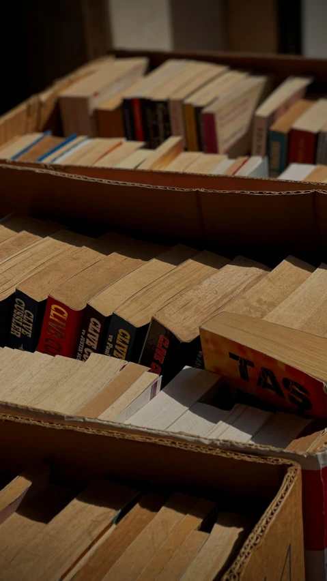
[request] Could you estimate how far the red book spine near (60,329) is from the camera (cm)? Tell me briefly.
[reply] Roughly 101.5 cm.
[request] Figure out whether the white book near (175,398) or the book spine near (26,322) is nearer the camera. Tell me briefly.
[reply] Closer: the white book
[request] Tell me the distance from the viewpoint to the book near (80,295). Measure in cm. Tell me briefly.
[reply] Maybe 101.3 cm.
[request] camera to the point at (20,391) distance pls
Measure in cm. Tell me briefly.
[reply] Estimated at 91.2 cm.
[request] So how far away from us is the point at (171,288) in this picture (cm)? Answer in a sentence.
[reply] The depth is 101.1 cm.
